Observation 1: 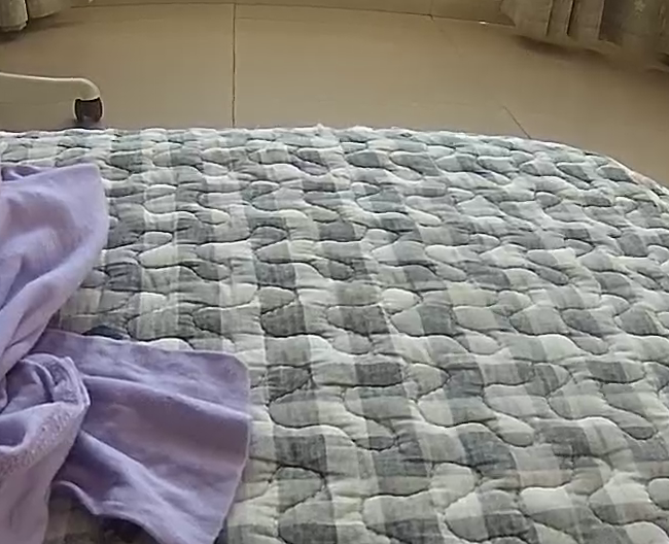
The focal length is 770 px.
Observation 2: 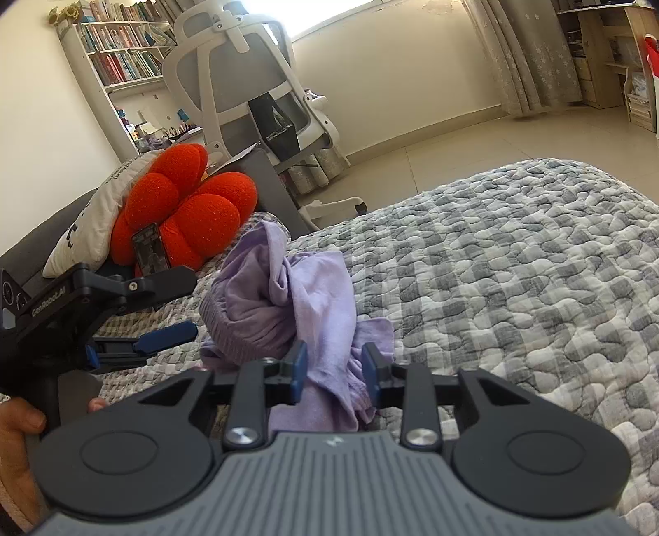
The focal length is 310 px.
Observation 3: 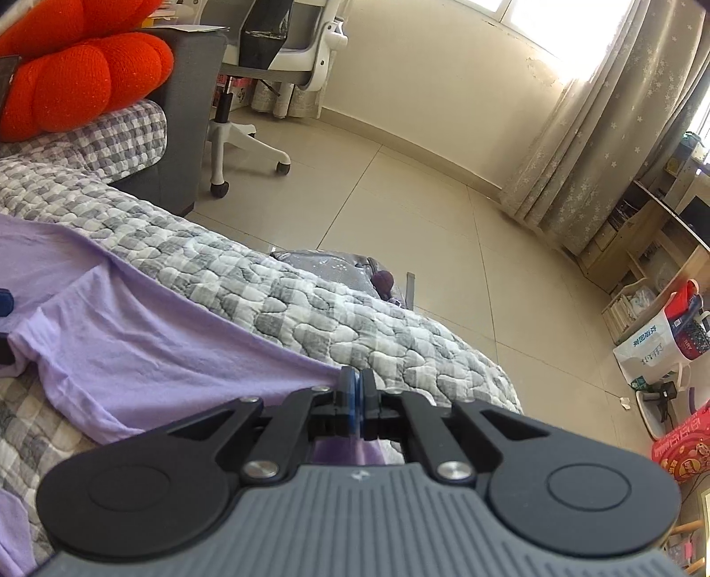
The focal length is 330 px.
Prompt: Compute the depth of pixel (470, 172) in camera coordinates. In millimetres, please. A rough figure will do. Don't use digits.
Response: One thousand eight hundred seventy-three millimetres

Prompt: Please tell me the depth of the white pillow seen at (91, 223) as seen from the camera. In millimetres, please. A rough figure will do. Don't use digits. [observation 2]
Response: Five hundred forty-five millimetres

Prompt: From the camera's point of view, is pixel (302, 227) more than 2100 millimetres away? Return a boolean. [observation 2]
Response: False

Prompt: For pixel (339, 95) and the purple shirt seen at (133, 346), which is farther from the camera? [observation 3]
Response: Pixel (339, 95)

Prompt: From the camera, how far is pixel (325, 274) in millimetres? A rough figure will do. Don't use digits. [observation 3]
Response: Five hundred ninety-six millimetres

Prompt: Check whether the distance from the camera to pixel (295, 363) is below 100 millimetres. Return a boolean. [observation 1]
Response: False

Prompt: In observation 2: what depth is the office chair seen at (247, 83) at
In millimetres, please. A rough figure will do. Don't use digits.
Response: Nine hundred thirteen millimetres

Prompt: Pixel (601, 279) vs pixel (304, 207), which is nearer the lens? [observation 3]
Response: Pixel (304, 207)

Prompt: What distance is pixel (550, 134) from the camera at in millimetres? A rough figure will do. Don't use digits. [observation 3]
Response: One thousand four hundred thirty-one millimetres

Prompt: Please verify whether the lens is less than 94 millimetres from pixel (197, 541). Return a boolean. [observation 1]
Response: False

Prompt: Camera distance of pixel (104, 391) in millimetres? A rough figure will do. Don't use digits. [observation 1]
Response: Two hundred thirty-two millimetres

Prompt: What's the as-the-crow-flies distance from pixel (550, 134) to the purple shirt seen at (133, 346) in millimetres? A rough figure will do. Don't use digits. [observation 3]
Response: One thousand nine hundred sixty-eight millimetres

